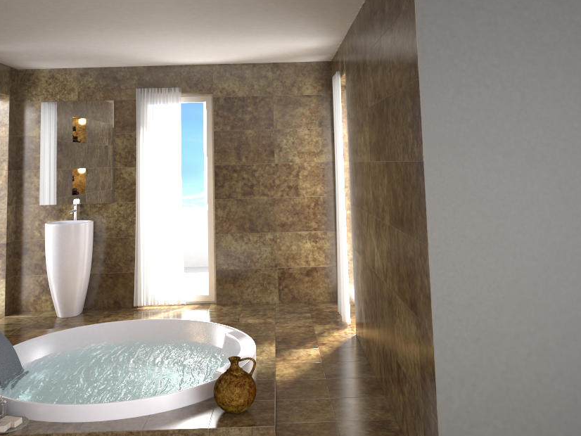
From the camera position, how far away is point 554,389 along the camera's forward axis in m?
2.71

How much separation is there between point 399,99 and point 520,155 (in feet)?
2.20

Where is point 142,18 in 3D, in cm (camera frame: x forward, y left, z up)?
(418, 107, 142)

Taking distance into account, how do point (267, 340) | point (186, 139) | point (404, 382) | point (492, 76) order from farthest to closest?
point (186, 139)
point (267, 340)
point (404, 382)
point (492, 76)

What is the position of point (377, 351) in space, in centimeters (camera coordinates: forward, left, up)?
(423, -56, -84)

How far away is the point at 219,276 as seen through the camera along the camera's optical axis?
6.49 m

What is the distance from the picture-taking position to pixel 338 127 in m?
5.51

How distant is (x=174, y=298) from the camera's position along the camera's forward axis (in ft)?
21.2

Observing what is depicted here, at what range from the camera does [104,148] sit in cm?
633

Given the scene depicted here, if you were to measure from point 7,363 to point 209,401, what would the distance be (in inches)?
61.9

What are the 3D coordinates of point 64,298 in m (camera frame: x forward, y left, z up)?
(6.09, 2.18, -0.75)

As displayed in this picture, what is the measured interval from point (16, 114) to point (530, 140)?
5402 mm

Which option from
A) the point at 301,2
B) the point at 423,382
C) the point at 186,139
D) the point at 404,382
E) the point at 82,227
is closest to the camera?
the point at 423,382

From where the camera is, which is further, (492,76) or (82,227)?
(82,227)

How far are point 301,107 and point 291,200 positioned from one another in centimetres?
99

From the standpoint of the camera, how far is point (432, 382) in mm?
2739

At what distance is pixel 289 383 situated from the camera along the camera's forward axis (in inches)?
168

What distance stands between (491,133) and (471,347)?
889mm

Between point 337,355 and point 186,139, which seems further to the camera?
point 186,139

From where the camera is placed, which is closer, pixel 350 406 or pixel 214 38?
pixel 350 406

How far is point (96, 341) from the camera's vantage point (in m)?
4.98

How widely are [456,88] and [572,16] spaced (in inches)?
24.0

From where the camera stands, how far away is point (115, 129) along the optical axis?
632 cm
